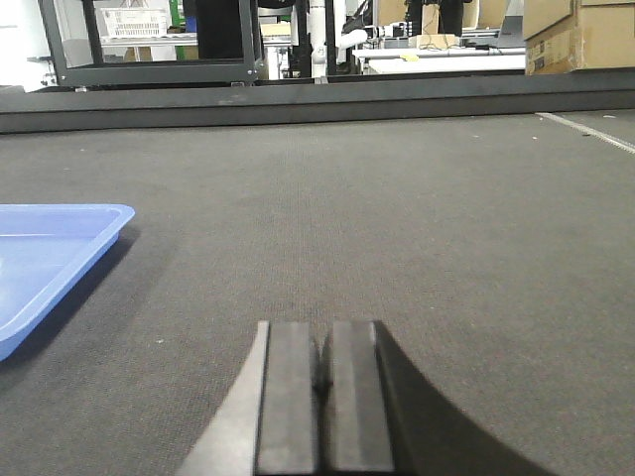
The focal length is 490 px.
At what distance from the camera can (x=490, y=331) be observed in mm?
355

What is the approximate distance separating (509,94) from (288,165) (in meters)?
0.524

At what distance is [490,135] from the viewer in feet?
2.865

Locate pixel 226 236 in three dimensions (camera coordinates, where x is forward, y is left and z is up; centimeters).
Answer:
(53.1, 9.8, -1.6)

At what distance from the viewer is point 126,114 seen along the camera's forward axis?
1010mm

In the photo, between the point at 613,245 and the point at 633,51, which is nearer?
the point at 613,245

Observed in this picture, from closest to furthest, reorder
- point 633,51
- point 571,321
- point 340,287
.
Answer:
1. point 571,321
2. point 340,287
3. point 633,51

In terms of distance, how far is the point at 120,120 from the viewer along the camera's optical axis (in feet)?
3.324

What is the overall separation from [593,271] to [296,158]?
1.601 feet

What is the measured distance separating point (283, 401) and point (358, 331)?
0.026 meters

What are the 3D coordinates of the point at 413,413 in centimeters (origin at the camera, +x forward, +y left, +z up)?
(7.9, -1.5, -3.1)

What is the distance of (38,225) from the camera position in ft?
1.722

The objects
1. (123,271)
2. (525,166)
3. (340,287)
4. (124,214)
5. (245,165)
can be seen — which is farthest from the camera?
(245,165)

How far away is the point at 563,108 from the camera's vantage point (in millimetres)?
1014

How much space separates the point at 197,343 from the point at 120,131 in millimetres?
790

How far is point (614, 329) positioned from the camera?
350 mm

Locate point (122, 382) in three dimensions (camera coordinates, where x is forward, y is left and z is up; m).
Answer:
(0.321, 0.126, -0.104)

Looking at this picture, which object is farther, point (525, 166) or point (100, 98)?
point (100, 98)

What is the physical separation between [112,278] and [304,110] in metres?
0.654

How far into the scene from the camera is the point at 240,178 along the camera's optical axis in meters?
0.732

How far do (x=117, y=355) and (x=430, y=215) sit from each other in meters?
0.357

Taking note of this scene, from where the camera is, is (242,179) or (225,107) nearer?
(242,179)

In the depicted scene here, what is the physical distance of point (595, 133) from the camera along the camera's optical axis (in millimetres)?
844
